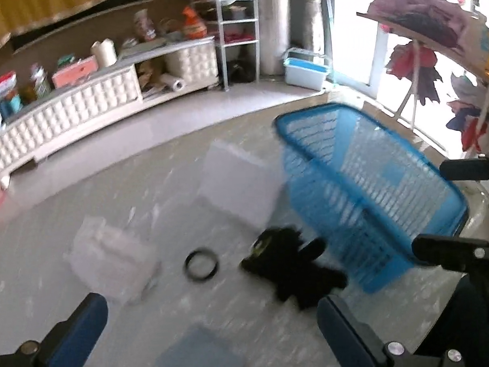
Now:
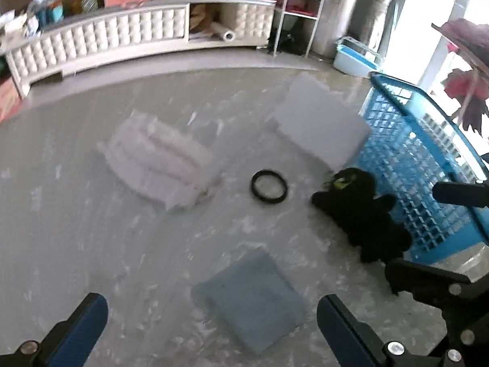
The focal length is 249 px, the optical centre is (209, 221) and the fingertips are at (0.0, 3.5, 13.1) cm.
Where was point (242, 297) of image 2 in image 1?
[189, 364]
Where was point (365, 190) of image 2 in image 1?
[283, 249]
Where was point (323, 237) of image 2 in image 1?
[257, 297]
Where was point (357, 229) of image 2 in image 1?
[288, 280]
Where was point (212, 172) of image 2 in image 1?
[151, 267]
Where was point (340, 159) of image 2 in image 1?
[264, 217]
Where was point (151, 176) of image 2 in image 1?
[106, 279]
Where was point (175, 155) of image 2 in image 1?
[120, 259]
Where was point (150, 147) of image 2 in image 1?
[100, 255]
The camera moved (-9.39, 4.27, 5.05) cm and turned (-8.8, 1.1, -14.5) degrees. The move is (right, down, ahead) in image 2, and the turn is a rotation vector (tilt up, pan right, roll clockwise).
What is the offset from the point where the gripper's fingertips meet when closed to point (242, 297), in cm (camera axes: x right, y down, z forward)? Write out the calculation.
Same point in image 1: (189, 364)
Lens distortion: too large to triangulate
Depth ≈ 22.2 cm
Right of the camera ≈ 3.0 cm
Down from the camera ≈ 7.0 cm
Offset = (right, down, depth) - fingertips = (3.0, 7.0, 22.2) - (0.0, 3.5, 13.1) = (3.0, 3.5, 9.1) cm
Between the fingers? no
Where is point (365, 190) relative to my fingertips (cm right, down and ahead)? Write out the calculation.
Same point in image 1: (283, 249)
Lens distortion: too large to triangulate
Depth ≈ 23.4 cm
Right of the camera ≈ 17.1 cm
Down from the camera ≈ -3.5 cm
Offset = (right, down, depth) - fingertips = (17.1, -3.5, 23.4) - (0.0, 3.5, 13.1) = (17.1, -7.0, 10.3) cm
Between the fingers? no
